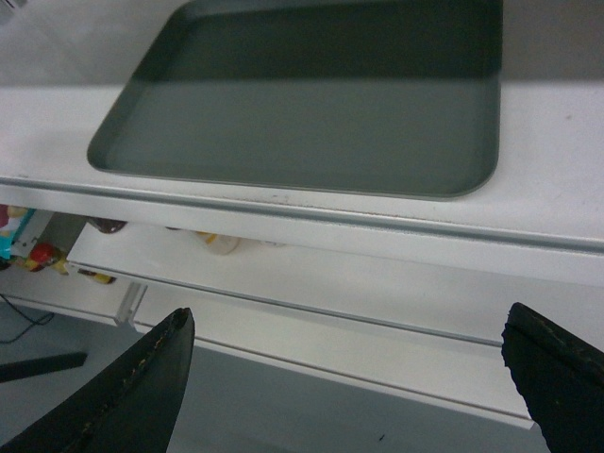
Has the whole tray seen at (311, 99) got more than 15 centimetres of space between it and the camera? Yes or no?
yes

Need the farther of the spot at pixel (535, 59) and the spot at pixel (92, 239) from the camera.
The spot at pixel (92, 239) is more distant.

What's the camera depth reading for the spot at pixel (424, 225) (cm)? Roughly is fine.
It's 26 centimetres away.

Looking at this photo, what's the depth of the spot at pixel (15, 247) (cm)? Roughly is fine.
72 centimetres or so.

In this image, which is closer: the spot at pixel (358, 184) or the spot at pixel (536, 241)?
The spot at pixel (536, 241), I think.

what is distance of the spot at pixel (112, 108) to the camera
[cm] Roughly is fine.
It's roughly 39 centimetres from the lens.

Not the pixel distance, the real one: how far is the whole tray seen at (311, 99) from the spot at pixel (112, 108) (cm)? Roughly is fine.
It's about 21 centimetres.

